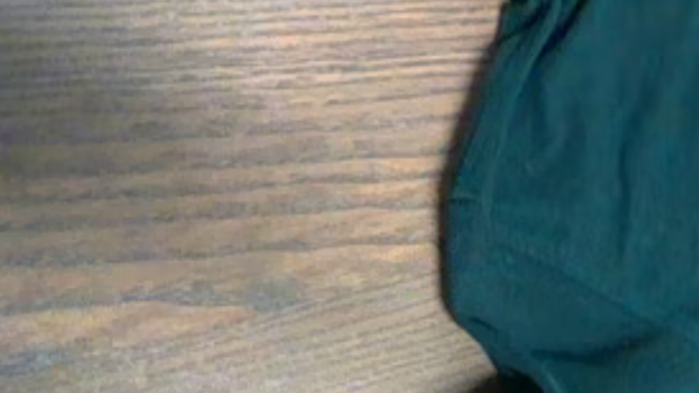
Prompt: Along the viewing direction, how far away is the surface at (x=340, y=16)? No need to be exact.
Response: Around 36 centimetres.

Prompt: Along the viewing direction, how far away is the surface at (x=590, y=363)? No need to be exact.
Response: Around 32 centimetres.

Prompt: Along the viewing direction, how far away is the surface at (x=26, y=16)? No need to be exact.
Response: Around 33 centimetres.

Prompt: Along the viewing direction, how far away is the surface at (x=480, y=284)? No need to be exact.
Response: Around 33 centimetres.

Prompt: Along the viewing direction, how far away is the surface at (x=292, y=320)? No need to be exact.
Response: Around 31 centimetres.

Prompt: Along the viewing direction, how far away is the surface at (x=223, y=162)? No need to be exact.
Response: Around 33 centimetres.

